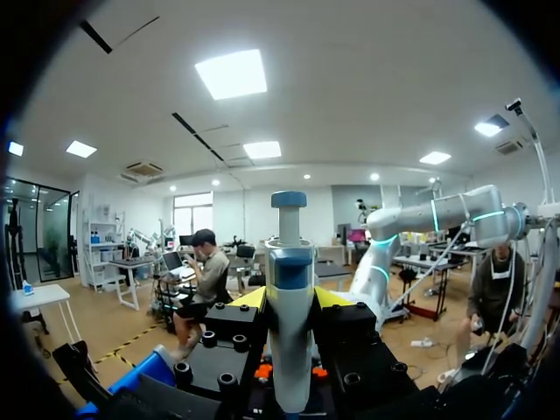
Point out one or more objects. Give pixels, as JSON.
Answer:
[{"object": "pipette", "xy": [290, 262]}]

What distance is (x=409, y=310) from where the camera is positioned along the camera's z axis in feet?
6.360

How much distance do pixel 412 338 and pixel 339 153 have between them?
3307 mm

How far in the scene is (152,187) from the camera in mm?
4260

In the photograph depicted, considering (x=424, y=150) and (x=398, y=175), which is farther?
(x=398, y=175)

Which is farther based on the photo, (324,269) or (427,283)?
(427,283)

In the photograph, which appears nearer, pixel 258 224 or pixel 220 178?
pixel 220 178

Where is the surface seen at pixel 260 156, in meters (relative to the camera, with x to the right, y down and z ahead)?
(-0.531, -1.164, 3.293)

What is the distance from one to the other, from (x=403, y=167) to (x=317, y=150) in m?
2.359

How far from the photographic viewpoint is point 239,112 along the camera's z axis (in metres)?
1.951

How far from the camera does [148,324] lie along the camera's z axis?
5.324 ft

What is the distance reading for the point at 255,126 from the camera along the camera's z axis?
2.329 meters

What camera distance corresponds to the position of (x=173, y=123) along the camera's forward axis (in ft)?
6.079

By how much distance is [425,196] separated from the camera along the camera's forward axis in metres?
5.382

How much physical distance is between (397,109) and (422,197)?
4.968 m

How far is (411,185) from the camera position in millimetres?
5453

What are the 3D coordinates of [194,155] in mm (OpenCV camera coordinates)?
(-1731, -1168, 2963)

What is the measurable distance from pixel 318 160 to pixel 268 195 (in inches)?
78.28
